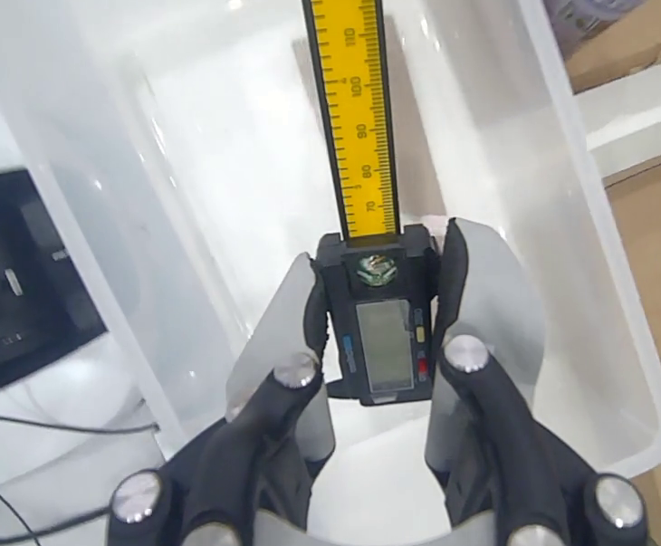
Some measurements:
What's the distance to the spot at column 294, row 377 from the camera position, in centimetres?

8.7 cm

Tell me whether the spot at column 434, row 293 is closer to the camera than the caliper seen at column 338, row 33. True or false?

False

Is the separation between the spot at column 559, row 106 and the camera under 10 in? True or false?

True

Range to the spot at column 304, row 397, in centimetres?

8.5 cm

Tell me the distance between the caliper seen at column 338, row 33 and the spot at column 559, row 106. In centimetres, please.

10.3 cm

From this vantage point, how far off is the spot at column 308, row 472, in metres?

0.089 m

